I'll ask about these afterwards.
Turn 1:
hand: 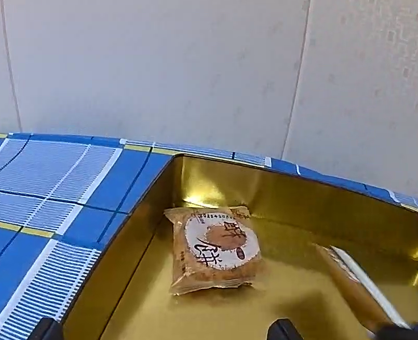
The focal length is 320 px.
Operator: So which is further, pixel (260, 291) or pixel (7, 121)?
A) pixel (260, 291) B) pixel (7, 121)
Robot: B
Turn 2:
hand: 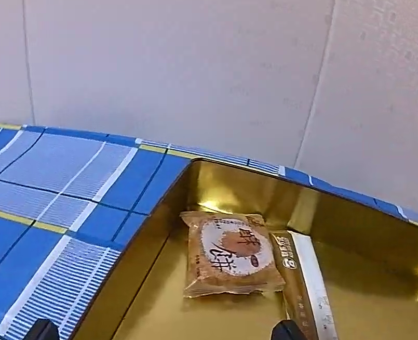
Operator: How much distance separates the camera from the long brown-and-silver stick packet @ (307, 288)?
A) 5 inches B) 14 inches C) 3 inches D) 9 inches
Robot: D
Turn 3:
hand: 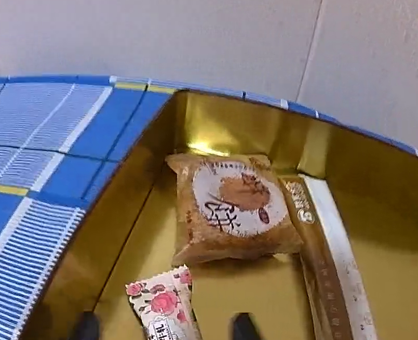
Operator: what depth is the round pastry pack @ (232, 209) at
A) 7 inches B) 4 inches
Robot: A
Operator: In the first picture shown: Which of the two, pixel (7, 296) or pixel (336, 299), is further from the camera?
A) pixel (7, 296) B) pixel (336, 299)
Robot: B
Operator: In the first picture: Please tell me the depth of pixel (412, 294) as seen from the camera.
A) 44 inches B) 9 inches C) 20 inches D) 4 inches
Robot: B
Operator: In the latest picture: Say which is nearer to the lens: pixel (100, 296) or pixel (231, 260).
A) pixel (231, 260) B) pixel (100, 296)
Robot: B
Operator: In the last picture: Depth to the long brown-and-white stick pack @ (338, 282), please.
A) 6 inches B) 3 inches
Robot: A
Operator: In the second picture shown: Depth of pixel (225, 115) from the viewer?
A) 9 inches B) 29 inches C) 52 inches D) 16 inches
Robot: D
